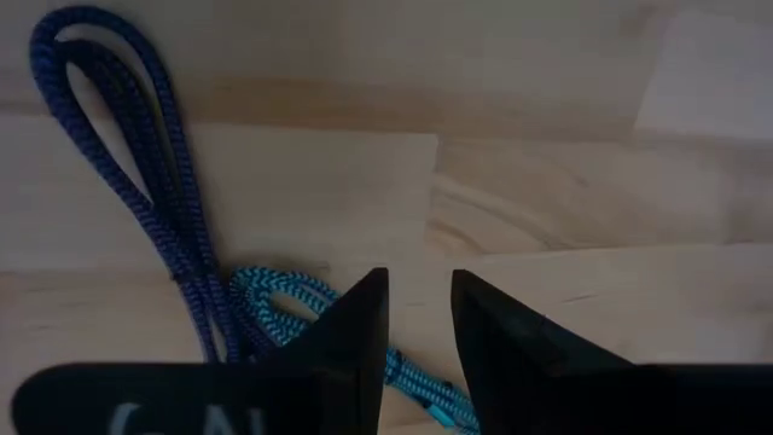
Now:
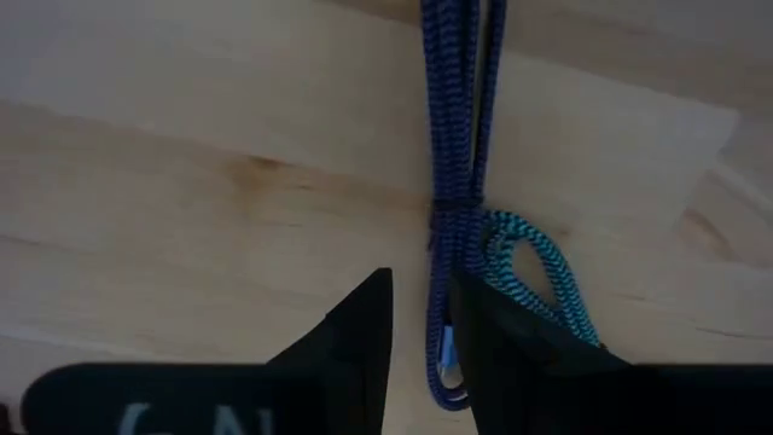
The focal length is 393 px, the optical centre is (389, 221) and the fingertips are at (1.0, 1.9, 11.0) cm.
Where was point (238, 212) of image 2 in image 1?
out of view
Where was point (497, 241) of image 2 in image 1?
[249, 295]
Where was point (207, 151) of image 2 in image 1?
out of view
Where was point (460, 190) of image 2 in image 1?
[185, 263]
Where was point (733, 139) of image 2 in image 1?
[443, 157]
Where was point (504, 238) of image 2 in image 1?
[254, 292]
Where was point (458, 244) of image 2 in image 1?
[207, 310]
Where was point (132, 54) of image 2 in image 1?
out of view
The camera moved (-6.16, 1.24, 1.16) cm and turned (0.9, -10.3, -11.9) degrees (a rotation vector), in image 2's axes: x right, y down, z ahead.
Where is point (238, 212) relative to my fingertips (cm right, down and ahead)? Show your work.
Match in image 1: out of view, so can't triangulate
Estimated depth ≈ 13.4 cm
Right of the camera = (x - centre x) · depth / focal length = (238 - 389) · 13.4 / 393 = -5.1 cm
Down from the camera = (y - centre y) · depth / focal length = (212 - 221) · 13.4 / 393 = -0.3 cm
From the fingertips = (right, down, depth) - fingertips = (-5.1, -0.3, 13.4) - (1.0, 1.9, 11.0) = (-6.1, -2.2, 2.4) cm
Is that point where the fingertips would close? no
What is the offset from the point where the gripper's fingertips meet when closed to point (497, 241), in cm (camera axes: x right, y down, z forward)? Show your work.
Match in image 1: (249, 295)
Lens distortion: small
With the camera's turn undone = (249, 295) rotated by (-0.9, 10.3, 11.9) degrees = (312, 276)
Parallax in x = 312 - 497 = -185 px
Pixels from centre = 312 - 389 = -77 px
Depth = (focal length · move right - pixels from centre · move ahead) / parallax = (393 · (-6.16) - (-77) · 1.16) / (-185) = (-2420.88 - (-89.32)) / (-185) = -2331.56 / (-185) = 12.6 cm
Right of the camera = (x - centre x) · depth / focal length = (497 - 389) · 12.6 / 393 = 3.5 cm
Down from the camera = (y - centre y) · depth / focal length = (241 - 221) · 12.6 / 393 = 0.6 cm
From the fingertips = (right, down, depth) - fingertips = (3.5, 0.6, 12.6) - (1.0, 1.9, 11.0) = (2.5, -1.3, 1.6) cm
Is that point where the fingertips would close? no
